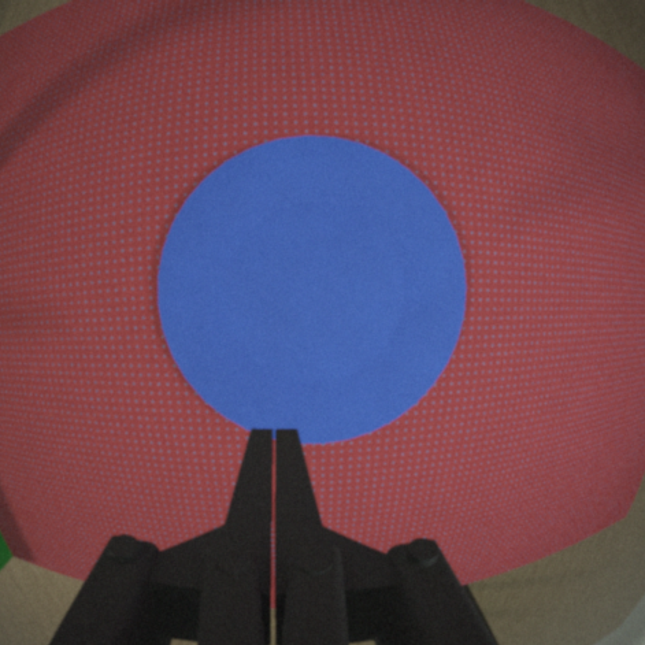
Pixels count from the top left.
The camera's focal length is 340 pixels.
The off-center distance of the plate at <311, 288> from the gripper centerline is 0.029 m to the right.
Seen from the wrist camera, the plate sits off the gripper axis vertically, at 0.033 m up.
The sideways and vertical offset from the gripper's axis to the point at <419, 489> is 0.149 m to the right and 0.172 m down.
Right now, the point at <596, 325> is 0.421 m from the gripper tips.
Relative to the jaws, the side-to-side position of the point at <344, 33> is 0.066 m to the right.
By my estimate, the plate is 0.279 m from the camera.
